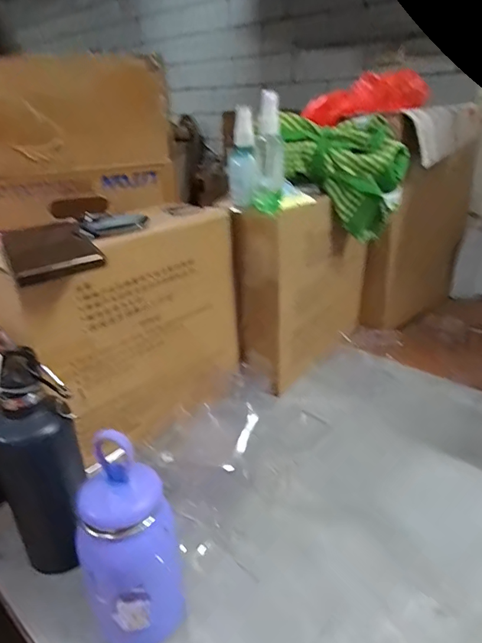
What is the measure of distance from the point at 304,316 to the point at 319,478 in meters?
0.24

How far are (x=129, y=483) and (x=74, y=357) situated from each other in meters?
0.21

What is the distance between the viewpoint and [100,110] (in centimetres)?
67.5

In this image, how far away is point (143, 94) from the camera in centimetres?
67.7

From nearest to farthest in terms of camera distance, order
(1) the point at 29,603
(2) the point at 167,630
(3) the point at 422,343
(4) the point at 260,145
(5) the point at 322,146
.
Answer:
(2) the point at 167,630, (1) the point at 29,603, (4) the point at 260,145, (5) the point at 322,146, (3) the point at 422,343

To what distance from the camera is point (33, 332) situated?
17.84 inches

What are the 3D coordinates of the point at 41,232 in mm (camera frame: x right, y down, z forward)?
(-233, -104, 532)

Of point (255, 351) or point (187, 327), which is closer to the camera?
point (187, 327)

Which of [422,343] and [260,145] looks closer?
[260,145]

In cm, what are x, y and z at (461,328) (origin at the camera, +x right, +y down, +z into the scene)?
(41.5, 1.4, 85.7)

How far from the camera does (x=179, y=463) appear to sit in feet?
1.68

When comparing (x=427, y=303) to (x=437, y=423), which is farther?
(x=427, y=303)

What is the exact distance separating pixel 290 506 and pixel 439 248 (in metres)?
0.60

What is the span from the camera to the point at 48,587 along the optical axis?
0.43 metres

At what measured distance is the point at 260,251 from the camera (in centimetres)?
61.0

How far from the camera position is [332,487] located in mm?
524

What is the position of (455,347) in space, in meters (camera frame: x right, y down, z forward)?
(0.393, 0.047, 0.835)

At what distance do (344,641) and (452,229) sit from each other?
75.7 centimetres

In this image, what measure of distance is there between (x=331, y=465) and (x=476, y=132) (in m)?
0.73

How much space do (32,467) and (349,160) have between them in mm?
578

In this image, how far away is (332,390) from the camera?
0.69 meters

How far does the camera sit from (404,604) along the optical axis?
1.314ft

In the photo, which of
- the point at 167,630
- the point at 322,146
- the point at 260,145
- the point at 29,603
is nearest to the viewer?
the point at 167,630
